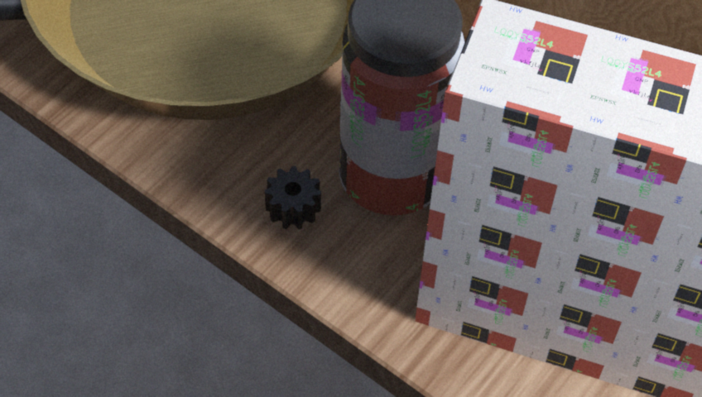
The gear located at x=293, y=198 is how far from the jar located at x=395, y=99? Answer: 4.4 inches
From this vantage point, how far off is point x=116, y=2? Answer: 34.9 inches
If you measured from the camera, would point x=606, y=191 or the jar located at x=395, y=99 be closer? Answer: point x=606, y=191
